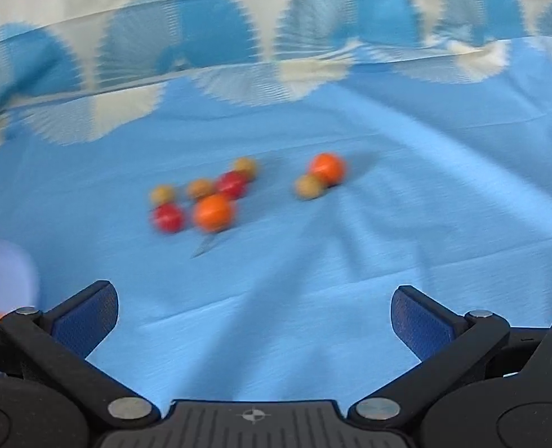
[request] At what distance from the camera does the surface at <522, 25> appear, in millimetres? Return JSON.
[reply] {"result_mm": 699}
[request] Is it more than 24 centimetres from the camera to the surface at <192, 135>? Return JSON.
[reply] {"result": true}
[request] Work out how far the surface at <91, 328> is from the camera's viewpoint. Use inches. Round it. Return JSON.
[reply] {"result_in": 4}
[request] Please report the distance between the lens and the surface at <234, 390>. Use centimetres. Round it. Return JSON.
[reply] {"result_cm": 29}
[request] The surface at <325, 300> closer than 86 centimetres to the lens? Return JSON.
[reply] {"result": true}
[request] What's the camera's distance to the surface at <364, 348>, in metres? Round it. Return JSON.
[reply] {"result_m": 0.31}
